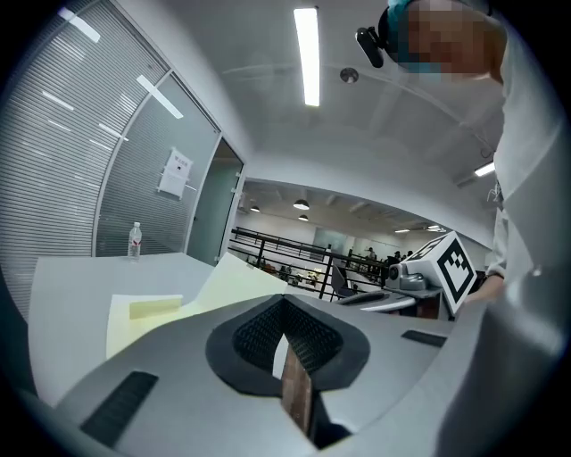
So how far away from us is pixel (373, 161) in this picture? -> 7.3 ft
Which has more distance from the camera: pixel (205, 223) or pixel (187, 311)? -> pixel (205, 223)
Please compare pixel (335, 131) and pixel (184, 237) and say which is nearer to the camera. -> pixel (184, 237)
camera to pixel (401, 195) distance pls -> 6.8 ft
